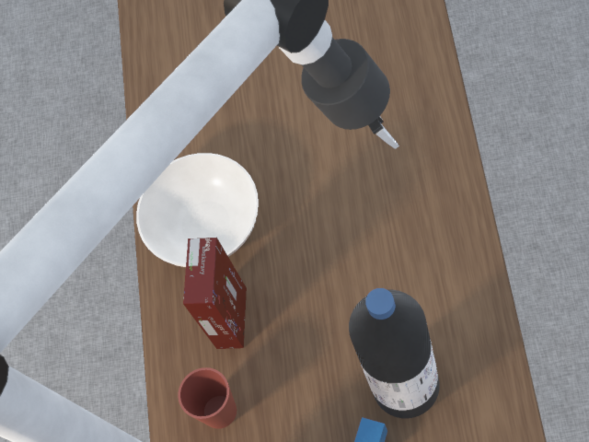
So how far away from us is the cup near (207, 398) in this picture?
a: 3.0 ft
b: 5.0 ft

b: 5.0 ft

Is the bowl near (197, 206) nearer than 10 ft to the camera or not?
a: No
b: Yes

b: Yes

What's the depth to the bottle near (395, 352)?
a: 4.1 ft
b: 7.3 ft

a: 4.1 ft

